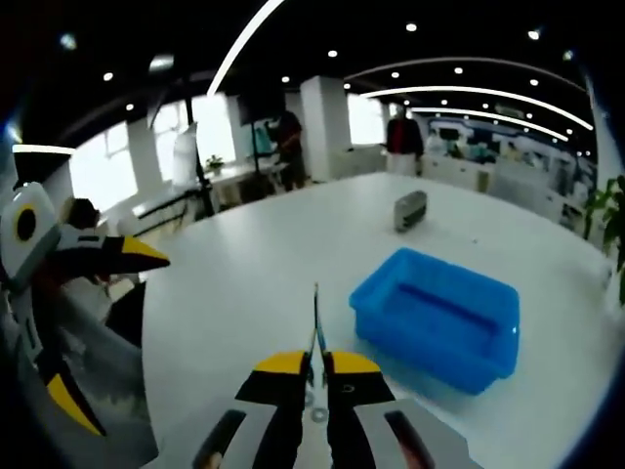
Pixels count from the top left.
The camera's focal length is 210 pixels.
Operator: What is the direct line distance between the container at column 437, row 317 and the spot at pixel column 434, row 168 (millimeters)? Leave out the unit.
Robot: 2677
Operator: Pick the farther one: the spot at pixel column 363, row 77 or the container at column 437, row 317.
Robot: spot at pixel column 363, row 77
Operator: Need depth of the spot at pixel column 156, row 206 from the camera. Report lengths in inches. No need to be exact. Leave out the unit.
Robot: 21
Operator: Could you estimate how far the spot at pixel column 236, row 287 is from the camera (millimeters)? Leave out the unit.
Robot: 302
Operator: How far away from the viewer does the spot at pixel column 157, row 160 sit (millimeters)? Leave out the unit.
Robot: 2859
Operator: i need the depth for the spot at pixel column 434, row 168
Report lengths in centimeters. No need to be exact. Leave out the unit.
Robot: 221
